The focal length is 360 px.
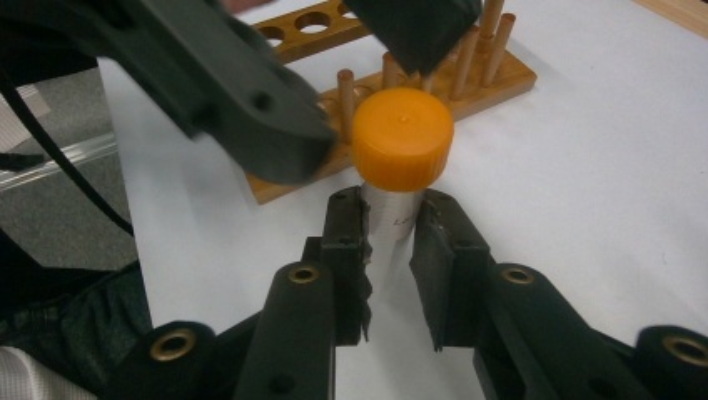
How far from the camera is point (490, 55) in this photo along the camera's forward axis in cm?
26.2

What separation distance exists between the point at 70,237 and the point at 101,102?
54.9cm

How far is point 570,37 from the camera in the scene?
337mm

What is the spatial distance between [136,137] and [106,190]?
3.217 ft

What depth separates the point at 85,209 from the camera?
1.05 m

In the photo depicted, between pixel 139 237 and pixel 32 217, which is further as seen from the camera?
pixel 32 217

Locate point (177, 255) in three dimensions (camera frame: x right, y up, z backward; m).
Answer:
(-0.112, -0.036, -0.230)

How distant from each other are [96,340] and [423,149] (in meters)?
0.33

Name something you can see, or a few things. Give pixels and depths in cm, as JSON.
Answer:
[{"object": "orange-capped tube", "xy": [401, 142], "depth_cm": 5.7}]

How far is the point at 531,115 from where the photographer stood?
0.28m

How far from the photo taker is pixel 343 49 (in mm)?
340

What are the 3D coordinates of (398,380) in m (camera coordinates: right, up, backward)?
(0.023, -0.093, -0.185)

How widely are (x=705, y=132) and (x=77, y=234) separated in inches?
50.37

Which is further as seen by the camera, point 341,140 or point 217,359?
point 341,140

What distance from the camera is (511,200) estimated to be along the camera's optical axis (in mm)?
241

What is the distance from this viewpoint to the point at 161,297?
215mm

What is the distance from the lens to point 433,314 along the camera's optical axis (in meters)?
0.08

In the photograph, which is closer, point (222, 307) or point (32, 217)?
point (222, 307)
